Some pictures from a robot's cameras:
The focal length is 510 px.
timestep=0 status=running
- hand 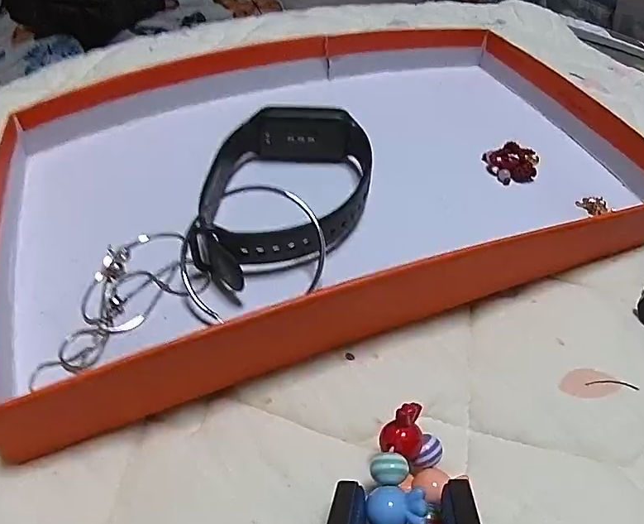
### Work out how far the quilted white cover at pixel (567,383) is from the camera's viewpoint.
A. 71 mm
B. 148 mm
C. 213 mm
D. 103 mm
B.

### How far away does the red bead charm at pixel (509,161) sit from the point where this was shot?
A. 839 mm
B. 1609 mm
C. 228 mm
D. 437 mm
C.

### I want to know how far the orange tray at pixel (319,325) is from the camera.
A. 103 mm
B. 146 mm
B.

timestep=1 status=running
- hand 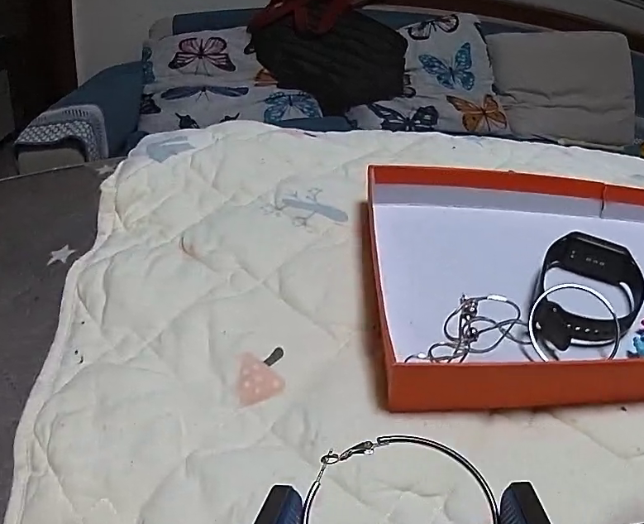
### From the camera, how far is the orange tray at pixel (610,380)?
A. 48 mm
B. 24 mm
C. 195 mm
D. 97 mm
C.

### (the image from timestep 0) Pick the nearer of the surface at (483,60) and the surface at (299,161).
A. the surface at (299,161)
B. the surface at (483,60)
A.

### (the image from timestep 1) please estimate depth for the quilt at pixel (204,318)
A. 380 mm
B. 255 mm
B.

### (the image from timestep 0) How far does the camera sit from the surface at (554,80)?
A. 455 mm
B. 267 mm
B.

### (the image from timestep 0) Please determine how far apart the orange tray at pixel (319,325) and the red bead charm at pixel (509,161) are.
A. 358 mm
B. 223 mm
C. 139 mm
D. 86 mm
C.

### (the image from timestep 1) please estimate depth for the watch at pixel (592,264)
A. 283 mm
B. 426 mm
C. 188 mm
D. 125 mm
A.

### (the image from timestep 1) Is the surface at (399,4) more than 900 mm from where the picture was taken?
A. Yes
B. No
A.

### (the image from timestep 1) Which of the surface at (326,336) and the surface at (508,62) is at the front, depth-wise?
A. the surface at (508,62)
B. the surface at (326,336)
B.

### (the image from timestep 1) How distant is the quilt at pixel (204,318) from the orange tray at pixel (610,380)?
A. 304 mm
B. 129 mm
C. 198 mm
C.

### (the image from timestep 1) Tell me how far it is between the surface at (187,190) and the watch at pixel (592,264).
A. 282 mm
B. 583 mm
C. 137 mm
A.

